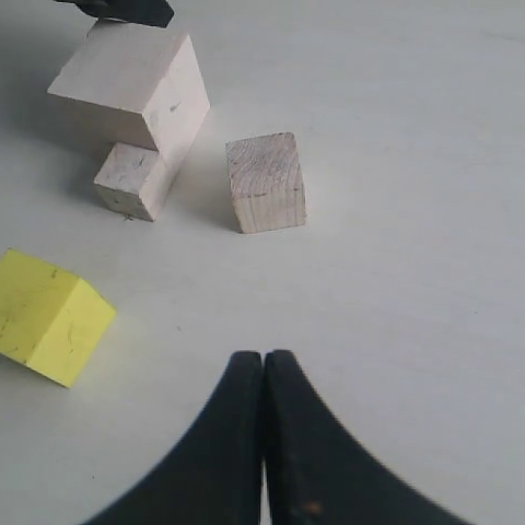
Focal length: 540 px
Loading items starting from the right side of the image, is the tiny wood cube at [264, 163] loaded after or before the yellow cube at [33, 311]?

before

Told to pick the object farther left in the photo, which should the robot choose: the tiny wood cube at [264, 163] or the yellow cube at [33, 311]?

the yellow cube

